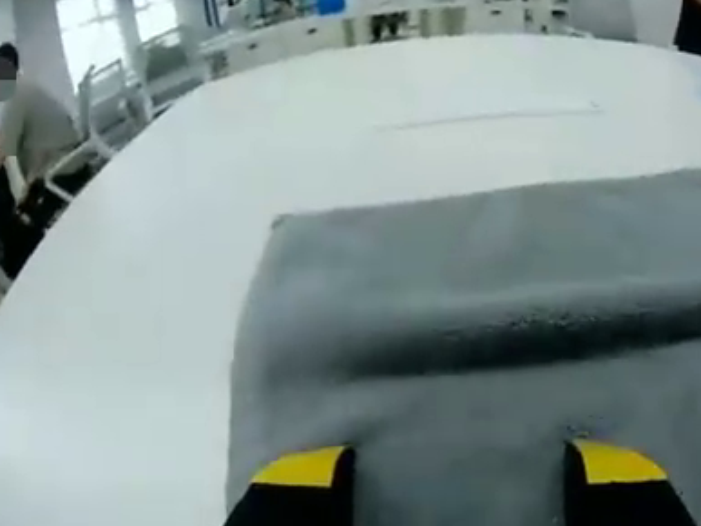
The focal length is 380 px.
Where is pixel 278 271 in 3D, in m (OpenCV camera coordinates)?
(-0.038, 0.004, 0.199)

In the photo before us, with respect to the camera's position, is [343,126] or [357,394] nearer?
[357,394]

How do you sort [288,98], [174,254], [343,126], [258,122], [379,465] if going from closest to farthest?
1. [379,465]
2. [174,254]
3. [343,126]
4. [258,122]
5. [288,98]

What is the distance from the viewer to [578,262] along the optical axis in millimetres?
147

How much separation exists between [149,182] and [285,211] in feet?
0.803

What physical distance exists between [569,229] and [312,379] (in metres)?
0.139

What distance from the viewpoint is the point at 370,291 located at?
16.2cm

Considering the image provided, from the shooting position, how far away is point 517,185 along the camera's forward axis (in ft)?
0.751

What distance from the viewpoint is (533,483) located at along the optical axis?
0.293ft

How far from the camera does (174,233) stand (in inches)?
11.15

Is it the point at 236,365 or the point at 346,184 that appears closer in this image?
the point at 236,365

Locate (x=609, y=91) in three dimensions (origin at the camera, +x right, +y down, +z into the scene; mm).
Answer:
(312, -230, 373)

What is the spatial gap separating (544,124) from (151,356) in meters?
0.353

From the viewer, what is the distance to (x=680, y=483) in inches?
2.79

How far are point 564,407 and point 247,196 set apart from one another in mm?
263

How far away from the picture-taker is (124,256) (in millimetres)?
282

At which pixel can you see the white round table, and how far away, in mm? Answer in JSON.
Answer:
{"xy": [129, 318], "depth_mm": 218}

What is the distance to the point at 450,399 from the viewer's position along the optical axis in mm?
119
